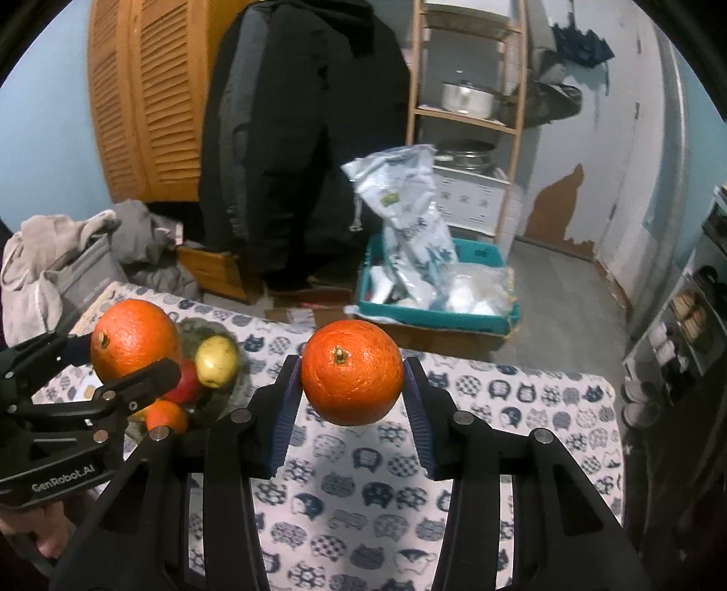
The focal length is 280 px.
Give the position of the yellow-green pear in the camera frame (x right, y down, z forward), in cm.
(-18.2, 9.2, 34.3)
